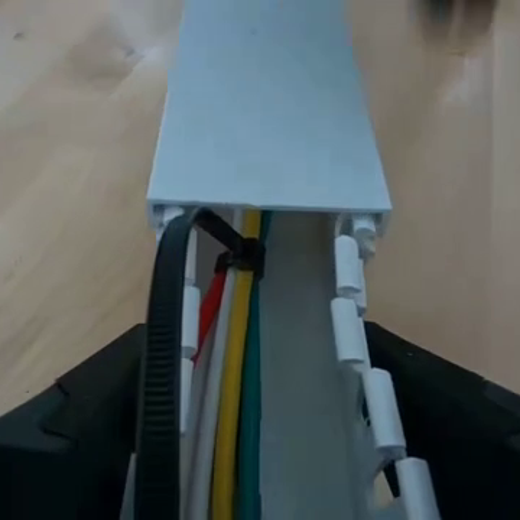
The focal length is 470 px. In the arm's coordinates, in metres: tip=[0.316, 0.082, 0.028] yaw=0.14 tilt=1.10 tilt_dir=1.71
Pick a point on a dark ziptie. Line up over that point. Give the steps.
Dark ziptie: at (174, 347)
Spot straight below the gripper: (255, 383)
Gap right in the image ~ -0.016 m
Gap up in the image ~ -0.022 m, after correcting for the viewing angle (in raw pixels, the point is above the landing spot)
Image right, in the arm's axes = (cos(yaw), sin(yaw)) = (cos(0.14), sin(0.14)) = (0.990, 0.140)
Image up, in the arm's axes = (-sin(yaw), cos(yaw)) = (-0.140, 0.990)
Move = gap right * image right + gap up * image up = -0.016 * (0.990, 0.140) + (-0.022) * (-0.140, 0.990) = (-0.013, -0.024) m
New position = tip + move = (0.316, 0.082) + (-0.013, -0.024) = (0.303, 0.058) m
Length of the move = sqrt((-0.013)**2 + (-0.024)**2) = 0.027 m
Lined up to begin with (within 0.02 m)? 0.027 >= 0.02, so no
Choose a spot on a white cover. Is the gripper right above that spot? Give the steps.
White cover: at (265, 101)
Spot straight below the gripper: (255, 383)
Gap right in the image ~ 0.002 m
Gap up in the image ~ 0.049 m
Image right, in the arm's axes = (cos(yaw), sin(yaw)) = (cos(0.14), sin(0.14)) = (0.990, 0.140)
Image up, in the arm's axes = (-sin(yaw), cos(yaw)) = (-0.140, 0.990)
Move = gap right * image right + gap up * image up = 0.002 * (0.990, 0.140) + 0.049 * (-0.140, 0.990) = (-0.005, 0.049) m
New position = tip + move = (0.316, 0.082) + (-0.005, 0.049) = (0.311, 0.131) m
Length of the move = sqrt((-0.005)**2 + 0.049**2) = 0.049 m
Lined up (within 0.02 m)? 0.049 >= 0.02, so no
